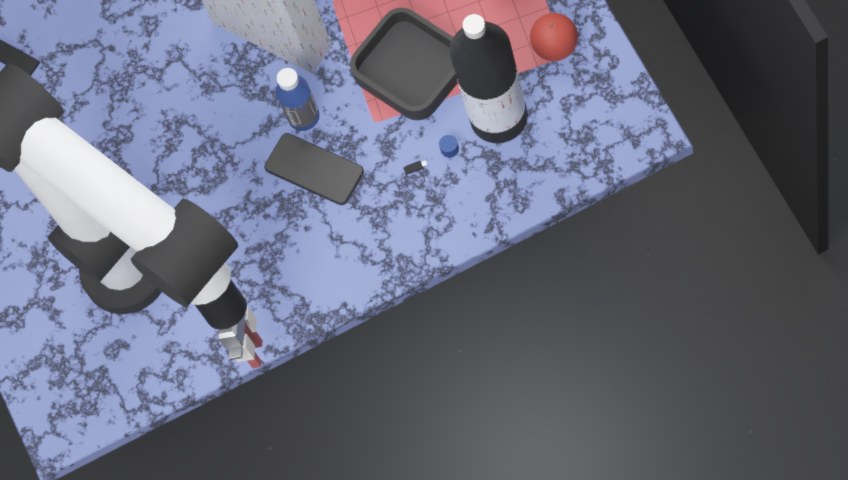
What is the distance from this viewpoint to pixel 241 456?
181.16 inches

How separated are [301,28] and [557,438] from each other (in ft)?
3.089

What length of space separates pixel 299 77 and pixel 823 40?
769 mm

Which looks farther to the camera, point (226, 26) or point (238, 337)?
point (226, 26)

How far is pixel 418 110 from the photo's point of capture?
13.191ft

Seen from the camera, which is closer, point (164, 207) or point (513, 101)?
point (164, 207)

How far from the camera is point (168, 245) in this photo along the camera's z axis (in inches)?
139.80

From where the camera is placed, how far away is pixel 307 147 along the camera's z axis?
159.58 inches

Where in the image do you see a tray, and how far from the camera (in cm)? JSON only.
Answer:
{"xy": [406, 64], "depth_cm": 408.7}

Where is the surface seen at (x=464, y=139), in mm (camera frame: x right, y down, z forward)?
(61, -151, 4031)

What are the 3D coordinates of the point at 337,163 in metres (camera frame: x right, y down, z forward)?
(-0.130, -0.115, 4.036)

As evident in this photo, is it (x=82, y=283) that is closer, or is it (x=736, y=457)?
(x=82, y=283)

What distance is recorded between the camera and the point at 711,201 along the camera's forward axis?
4657 millimetres

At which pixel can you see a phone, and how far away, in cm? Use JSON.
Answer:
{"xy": [314, 169], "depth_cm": 403.8}

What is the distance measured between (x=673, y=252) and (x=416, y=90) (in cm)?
75.7

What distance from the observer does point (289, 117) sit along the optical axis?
403.7cm

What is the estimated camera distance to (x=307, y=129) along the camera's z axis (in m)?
4.071

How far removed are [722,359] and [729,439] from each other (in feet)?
0.466

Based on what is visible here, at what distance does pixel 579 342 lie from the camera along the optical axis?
4.594 meters
